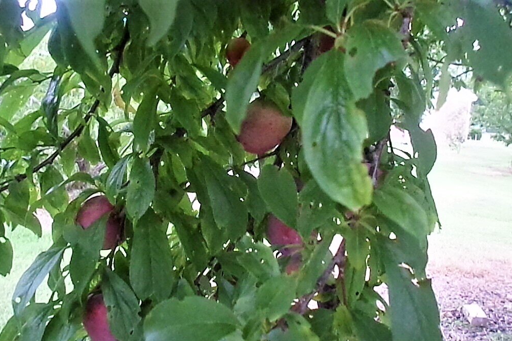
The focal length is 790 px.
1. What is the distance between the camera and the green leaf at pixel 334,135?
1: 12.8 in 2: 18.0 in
2
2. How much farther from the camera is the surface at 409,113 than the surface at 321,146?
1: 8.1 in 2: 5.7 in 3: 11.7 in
2
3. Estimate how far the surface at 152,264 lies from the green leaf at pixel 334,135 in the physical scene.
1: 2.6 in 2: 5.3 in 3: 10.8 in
3
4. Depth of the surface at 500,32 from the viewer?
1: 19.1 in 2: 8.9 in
1
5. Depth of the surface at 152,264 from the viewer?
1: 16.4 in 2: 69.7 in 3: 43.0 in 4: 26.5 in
4
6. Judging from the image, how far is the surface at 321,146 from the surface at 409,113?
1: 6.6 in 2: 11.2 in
1
